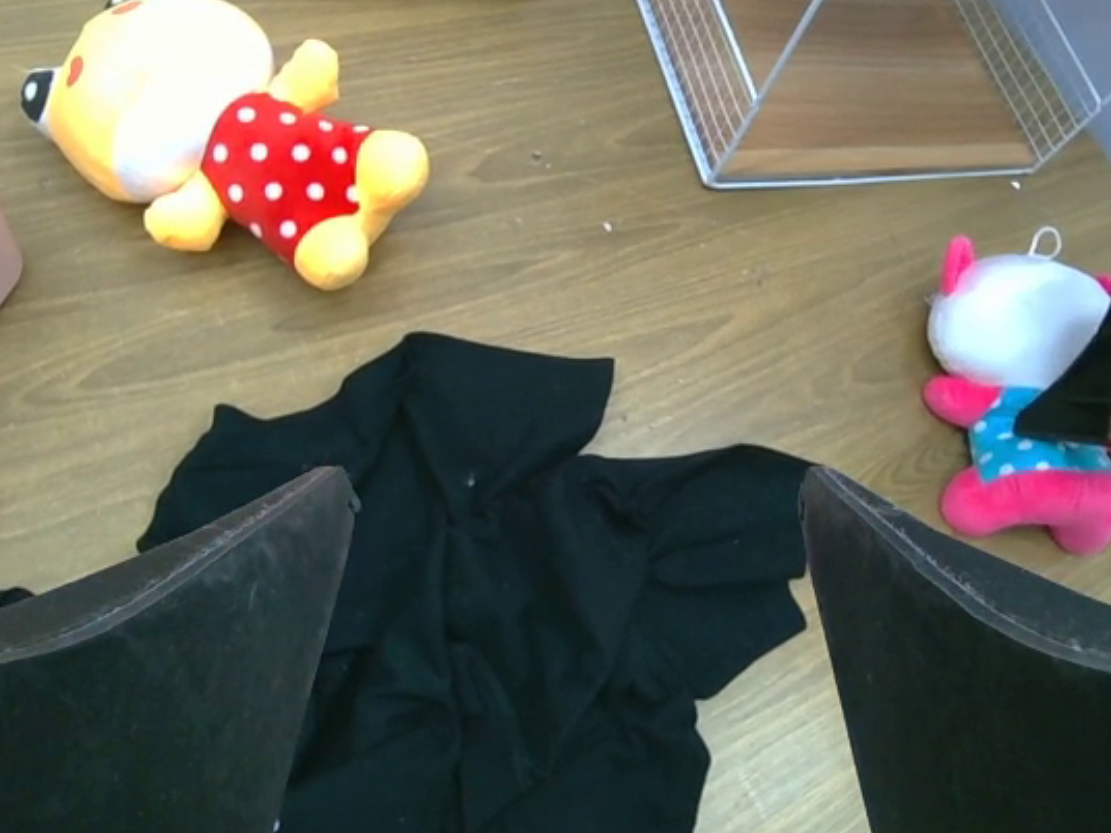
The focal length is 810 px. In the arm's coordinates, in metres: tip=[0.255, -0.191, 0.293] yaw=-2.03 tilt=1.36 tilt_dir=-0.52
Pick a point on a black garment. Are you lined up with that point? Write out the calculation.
Black garment: pixel (548, 597)
Spot straight below the gripper: (448, 667)
Error right in the image ~ 0.045 m
Error up in the image ~ 0.035 m
Image right, in the arm's axes = (cos(yaw), sin(yaw)) = (cos(-2.03), sin(-2.03)) = (-0.443, -0.896)
Image up, in the arm's axes = (-sin(yaw), cos(yaw)) = (0.896, -0.443)
Move = error right * image right + error up * image up = 0.045 * (-0.443, -0.896) + 0.035 * (0.896, -0.443) = (0.011, -0.056) m
Goal = tip + move = (0.255, -0.191) + (0.011, -0.056) = (0.266, -0.247) m
Length of the move = sqrt(0.011**2 + (-0.056)**2) = 0.057 m
Lined up (within 0.02 m)? 0.057 >= 0.02, so no
